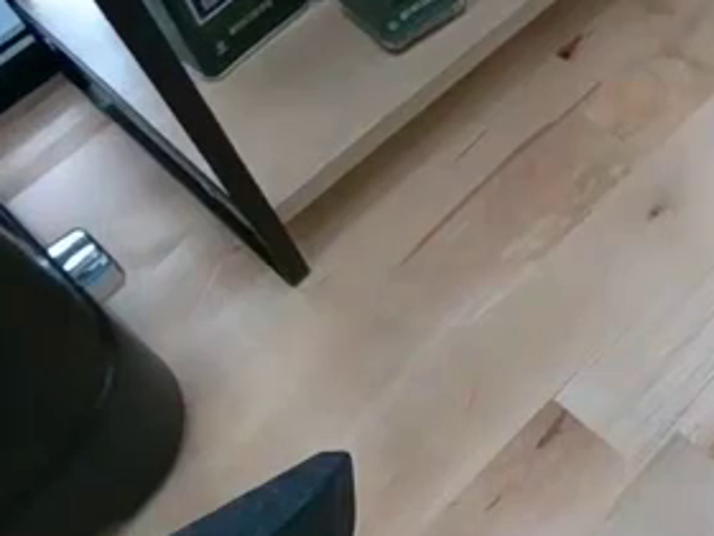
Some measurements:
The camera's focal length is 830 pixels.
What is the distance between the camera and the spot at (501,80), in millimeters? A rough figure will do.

397 millimetres.

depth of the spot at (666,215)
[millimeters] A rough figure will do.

336 millimetres.

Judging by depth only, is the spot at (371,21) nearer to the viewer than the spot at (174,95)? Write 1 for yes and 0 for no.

0

